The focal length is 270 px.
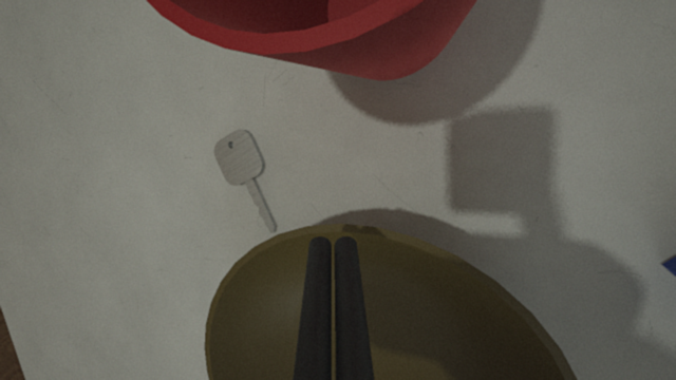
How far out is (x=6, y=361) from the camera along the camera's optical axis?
399mm

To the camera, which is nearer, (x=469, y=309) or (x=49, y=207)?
(x=469, y=309)

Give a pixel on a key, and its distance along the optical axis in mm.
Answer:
(244, 168), 154 mm

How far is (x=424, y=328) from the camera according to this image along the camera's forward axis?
5.35 inches

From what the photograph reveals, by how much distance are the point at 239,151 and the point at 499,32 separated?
0.438 feet

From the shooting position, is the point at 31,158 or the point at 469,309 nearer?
the point at 469,309

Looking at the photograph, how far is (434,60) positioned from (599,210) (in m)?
0.089

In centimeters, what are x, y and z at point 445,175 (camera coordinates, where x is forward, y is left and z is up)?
(12.4, -4.8, 0.6)

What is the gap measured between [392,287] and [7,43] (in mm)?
326

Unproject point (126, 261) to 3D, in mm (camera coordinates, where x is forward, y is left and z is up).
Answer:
(207, 160, -54)

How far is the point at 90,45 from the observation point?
18.0 centimetres

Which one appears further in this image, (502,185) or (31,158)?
(31,158)

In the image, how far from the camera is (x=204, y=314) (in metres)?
0.190

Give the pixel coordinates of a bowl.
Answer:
[401,309]

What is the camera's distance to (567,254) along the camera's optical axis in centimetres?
11.4

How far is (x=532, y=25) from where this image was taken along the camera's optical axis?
0.343 ft

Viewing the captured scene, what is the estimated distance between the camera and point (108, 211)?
204 mm

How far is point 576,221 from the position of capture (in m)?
0.111

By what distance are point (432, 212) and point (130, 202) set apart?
0.202 m
